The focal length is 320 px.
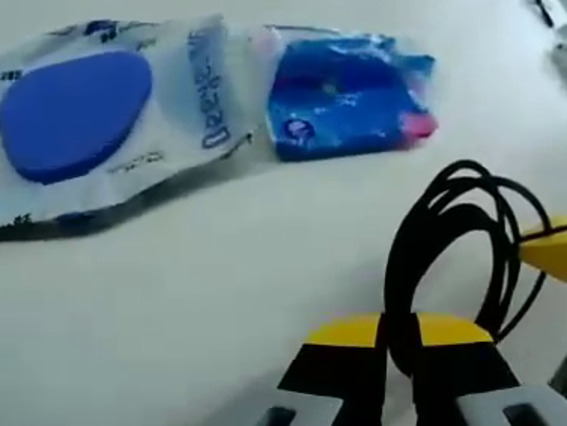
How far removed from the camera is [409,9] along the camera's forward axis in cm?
28.6

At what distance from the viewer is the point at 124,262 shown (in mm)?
148

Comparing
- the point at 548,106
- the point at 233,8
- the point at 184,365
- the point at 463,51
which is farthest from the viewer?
the point at 548,106

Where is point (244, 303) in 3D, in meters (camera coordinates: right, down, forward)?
(-0.022, 0.046, 0.161)

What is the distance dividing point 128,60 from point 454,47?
334mm

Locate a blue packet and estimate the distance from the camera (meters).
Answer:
(345, 92), 0.206 meters

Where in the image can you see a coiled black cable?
(459,175)

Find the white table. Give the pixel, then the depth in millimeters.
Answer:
[145, 318], 144 millimeters

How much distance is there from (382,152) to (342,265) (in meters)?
0.09

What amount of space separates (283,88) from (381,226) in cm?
10.6

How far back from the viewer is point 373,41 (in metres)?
0.23

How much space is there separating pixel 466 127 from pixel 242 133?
0.22 m

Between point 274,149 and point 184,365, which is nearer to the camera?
point 184,365

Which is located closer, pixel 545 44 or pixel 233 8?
pixel 233 8

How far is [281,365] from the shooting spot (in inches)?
6.12

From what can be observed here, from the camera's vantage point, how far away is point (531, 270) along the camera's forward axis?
225mm

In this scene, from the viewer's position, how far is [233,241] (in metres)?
0.17

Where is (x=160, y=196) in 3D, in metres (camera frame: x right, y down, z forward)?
(-0.067, -0.007, 0.163)

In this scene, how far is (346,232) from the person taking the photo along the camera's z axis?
188mm

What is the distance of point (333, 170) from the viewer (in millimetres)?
197
